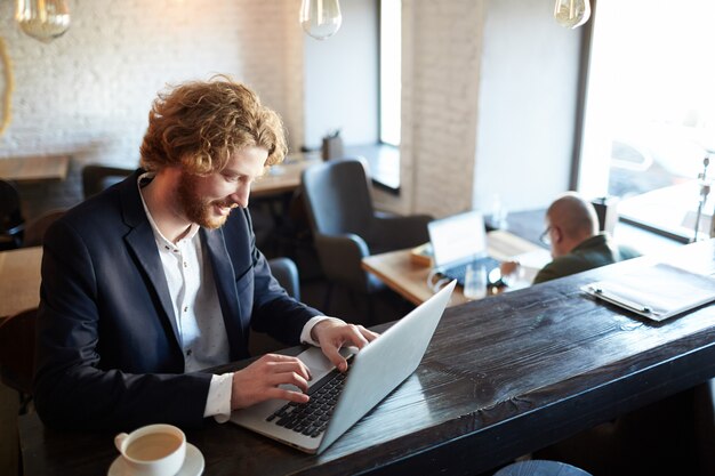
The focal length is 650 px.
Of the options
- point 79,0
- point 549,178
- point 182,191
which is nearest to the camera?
point 182,191

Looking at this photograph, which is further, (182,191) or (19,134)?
(19,134)

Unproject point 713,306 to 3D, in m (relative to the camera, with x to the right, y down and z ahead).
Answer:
(0.83, 0.16, 1.51)

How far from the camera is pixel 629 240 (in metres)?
3.35

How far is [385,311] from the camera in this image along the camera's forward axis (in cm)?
412

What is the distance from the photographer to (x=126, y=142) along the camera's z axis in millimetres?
5395

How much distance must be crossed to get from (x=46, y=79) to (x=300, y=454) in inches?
190

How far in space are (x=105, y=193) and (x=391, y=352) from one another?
830 millimetres

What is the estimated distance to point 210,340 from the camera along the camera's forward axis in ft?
5.69

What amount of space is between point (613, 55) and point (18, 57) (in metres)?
4.18

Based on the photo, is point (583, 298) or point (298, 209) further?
point (298, 209)

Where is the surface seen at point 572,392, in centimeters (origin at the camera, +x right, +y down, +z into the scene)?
(41, 29, 124)

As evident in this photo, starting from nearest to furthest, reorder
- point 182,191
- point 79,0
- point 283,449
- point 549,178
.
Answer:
point 283,449, point 182,191, point 549,178, point 79,0

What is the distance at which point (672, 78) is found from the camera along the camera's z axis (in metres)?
3.20

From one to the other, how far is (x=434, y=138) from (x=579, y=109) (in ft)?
2.80

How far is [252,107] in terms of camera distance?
1.52 m

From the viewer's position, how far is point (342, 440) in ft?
3.56

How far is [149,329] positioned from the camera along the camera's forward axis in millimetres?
1507

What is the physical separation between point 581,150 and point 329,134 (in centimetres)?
206

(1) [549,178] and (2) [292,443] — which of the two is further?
(1) [549,178]

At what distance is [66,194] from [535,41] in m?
3.87

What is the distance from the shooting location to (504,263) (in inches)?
105

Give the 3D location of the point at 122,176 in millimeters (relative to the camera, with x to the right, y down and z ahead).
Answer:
(-1582, -416, 4367)
